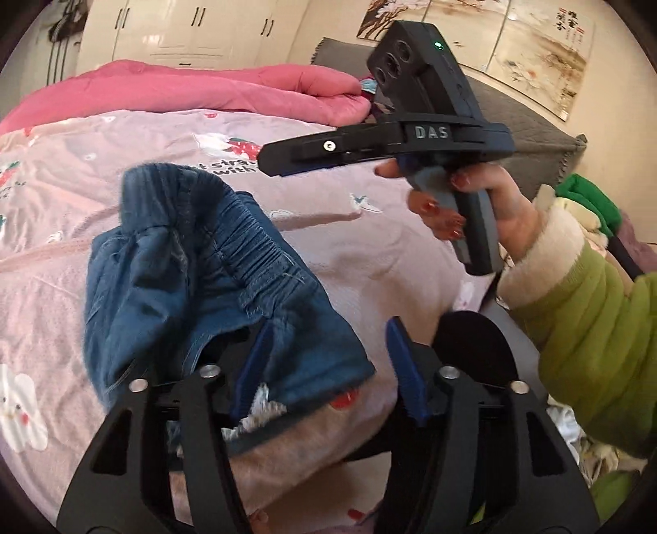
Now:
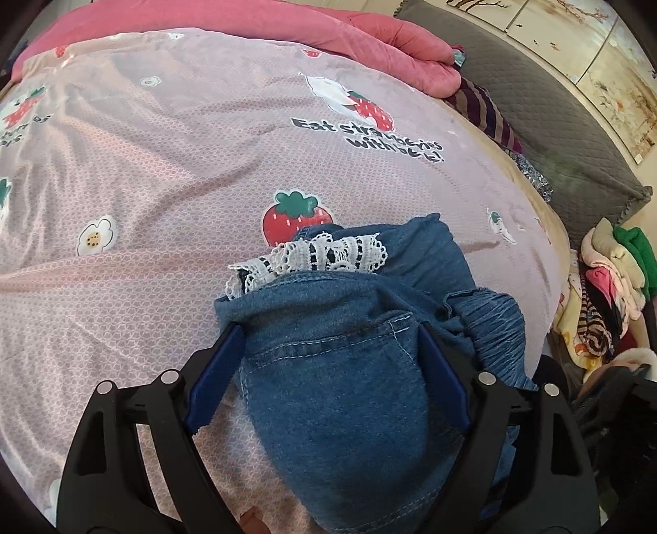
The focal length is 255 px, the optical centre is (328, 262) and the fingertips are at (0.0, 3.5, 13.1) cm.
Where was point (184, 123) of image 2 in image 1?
[106, 181]
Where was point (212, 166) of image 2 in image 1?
[116, 201]
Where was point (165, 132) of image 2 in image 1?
[94, 187]
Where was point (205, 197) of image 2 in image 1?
[110, 217]
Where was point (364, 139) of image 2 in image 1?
[228, 168]
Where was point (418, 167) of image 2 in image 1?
[274, 178]
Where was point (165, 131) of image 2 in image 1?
[94, 186]
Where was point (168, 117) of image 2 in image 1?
[97, 178]
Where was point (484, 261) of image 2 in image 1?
[332, 228]
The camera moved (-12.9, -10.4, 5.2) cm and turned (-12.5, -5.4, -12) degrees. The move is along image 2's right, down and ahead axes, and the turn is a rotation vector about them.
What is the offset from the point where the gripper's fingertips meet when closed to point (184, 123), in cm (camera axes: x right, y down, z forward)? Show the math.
Match in image 1: (106, 181)
Lens distortion: too large to triangulate
Depth: about 18.5 cm
Right of the camera: about -13.6 cm
Down from the camera: about -13.1 cm
Offset = (right, down, depth) - fingertips = (-13.6, -13.1, 18.5) - (0.0, 3.5, 13.1) = (-13.6, -16.6, 5.4) cm
Would closing now pinch that exact spot? no
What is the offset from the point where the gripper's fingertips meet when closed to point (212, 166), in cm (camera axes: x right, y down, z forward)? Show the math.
Match in image 1: (116, 201)
Lens distortion: too large to triangulate
Depth: about 17.4 cm
Right of the camera: about -9.1 cm
Down from the camera: about -7.5 cm
Offset = (right, down, depth) - fingertips = (-9.1, -7.5, 17.4) - (0.0, 3.5, 13.1) = (-9.1, -11.0, 4.3) cm
Would closing now pinch that exact spot? no
